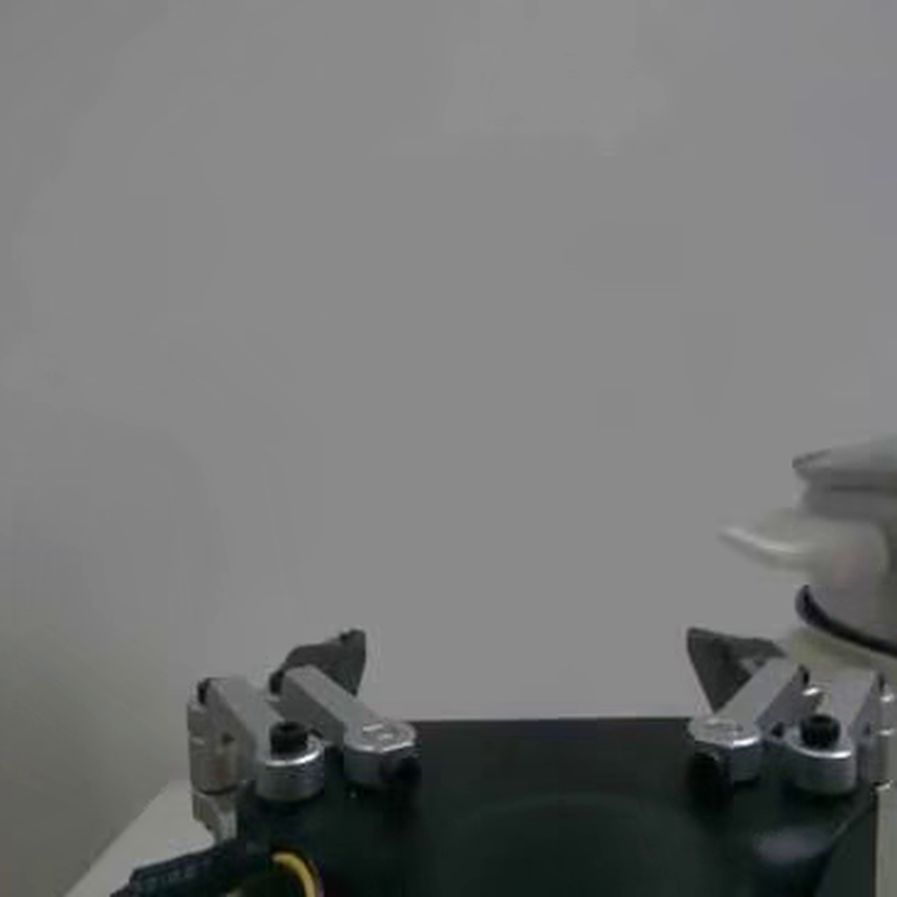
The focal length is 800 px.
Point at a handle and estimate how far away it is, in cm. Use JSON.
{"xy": [834, 549], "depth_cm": 32.2}
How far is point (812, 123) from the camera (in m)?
0.637
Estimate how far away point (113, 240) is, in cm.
62.5
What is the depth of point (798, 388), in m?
0.645
